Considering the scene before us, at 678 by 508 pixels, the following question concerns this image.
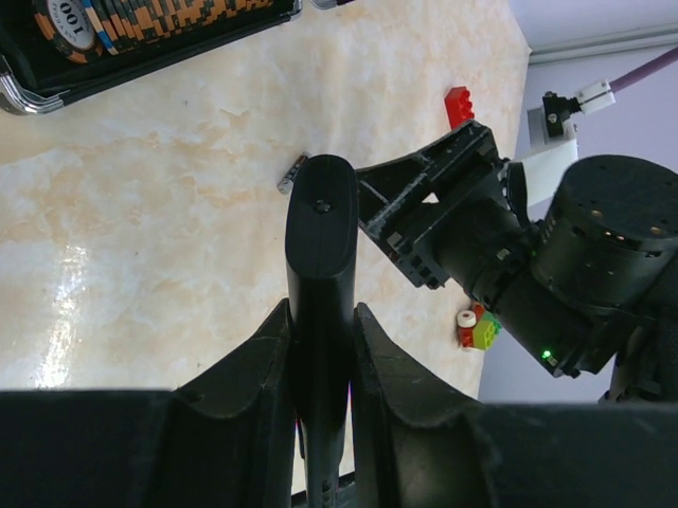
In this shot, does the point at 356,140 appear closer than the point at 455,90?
Yes

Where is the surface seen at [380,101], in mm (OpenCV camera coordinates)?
(43, -159, 477)

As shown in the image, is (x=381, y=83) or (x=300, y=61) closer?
(x=300, y=61)

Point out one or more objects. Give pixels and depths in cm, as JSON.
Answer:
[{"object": "remote control", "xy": [322, 243], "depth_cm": 9.9}]

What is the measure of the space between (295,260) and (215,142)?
245 mm

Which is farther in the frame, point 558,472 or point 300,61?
point 300,61

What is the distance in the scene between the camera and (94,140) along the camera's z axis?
0.249 meters

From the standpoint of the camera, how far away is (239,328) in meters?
0.351

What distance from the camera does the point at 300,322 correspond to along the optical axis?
10.5 centimetres

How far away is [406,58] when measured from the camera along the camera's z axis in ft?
1.675

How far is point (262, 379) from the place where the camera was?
0.087 metres

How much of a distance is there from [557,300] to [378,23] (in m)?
0.342

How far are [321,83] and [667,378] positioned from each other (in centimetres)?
32.3

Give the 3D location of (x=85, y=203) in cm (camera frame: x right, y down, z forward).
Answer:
(-14.1, -2.8, 24.8)

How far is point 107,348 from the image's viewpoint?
267mm

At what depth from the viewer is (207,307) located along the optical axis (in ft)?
1.062

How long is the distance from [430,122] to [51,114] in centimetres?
44.0

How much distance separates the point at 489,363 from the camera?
89.0 cm
